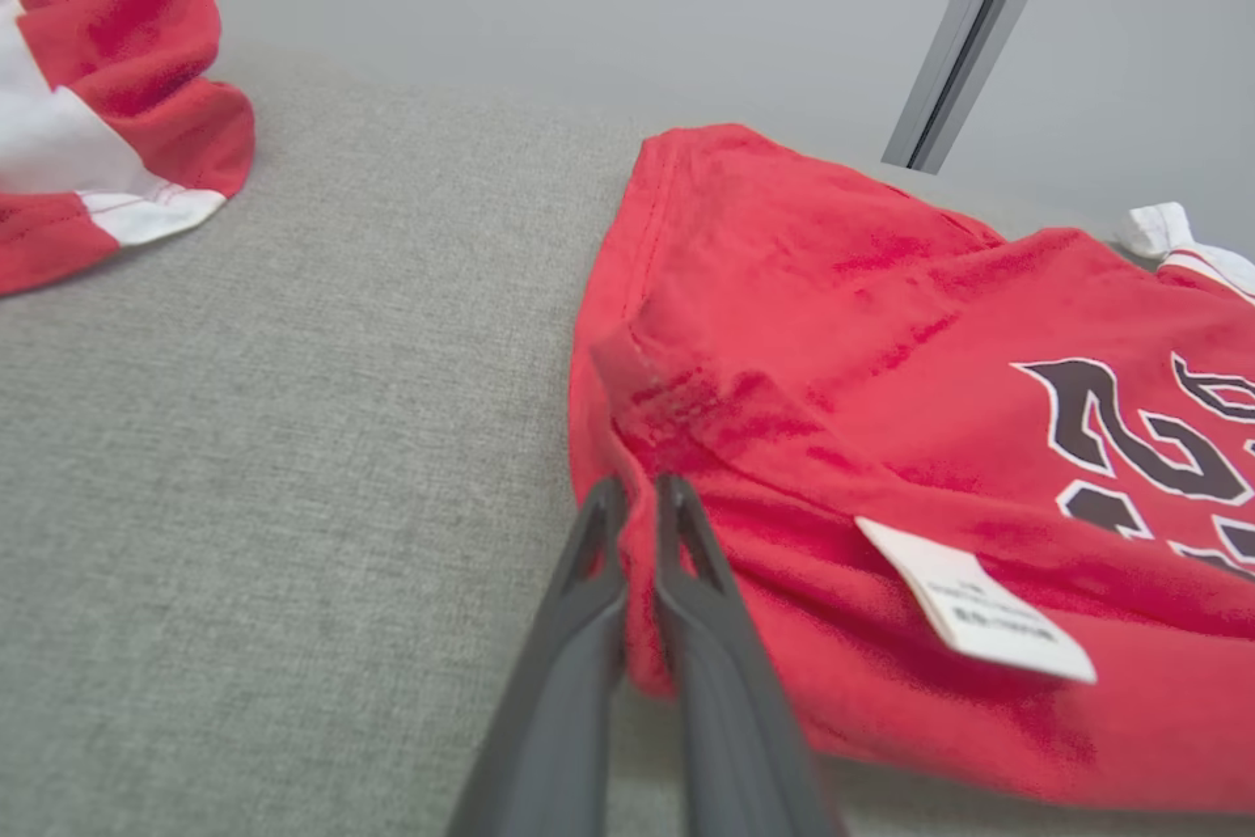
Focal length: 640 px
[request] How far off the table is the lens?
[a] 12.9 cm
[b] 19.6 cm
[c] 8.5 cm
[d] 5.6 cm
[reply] [a] 12.9 cm
